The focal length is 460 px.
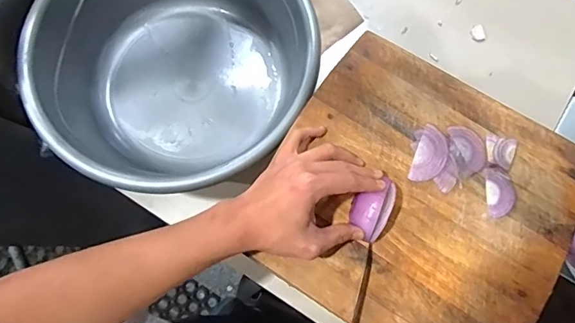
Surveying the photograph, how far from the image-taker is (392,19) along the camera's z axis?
0.67 metres

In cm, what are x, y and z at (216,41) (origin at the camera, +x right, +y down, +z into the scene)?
(-10.3, -17.8, 66.9)

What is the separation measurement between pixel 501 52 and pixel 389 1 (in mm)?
182

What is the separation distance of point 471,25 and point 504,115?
23.2 cm

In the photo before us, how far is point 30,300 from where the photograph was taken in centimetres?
36.8

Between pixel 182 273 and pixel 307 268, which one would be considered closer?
pixel 182 273

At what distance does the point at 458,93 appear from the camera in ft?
1.61

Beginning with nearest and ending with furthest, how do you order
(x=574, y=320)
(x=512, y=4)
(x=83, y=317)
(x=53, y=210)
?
(x=83, y=317), (x=574, y=320), (x=512, y=4), (x=53, y=210)

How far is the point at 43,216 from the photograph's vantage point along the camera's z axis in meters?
0.85

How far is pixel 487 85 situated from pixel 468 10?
11.9 centimetres

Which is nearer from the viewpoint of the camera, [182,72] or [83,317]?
[83,317]

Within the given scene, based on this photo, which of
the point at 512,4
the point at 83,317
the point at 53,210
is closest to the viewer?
the point at 83,317

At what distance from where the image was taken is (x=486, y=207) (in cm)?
46.6

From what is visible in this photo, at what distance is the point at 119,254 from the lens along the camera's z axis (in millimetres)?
401

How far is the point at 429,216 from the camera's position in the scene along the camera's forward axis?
47.0 cm

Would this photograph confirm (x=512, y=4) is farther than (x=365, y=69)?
Yes

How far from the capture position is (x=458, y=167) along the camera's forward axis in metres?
0.48

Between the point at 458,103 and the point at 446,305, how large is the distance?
0.690 ft

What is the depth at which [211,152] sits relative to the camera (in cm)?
63.9

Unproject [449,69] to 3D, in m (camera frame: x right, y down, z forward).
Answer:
(0.238, -0.136, 0.647)

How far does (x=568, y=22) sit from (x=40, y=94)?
2.318 feet

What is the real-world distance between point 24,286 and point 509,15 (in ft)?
2.21

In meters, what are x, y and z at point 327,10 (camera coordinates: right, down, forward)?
(0.061, -0.228, 0.671)
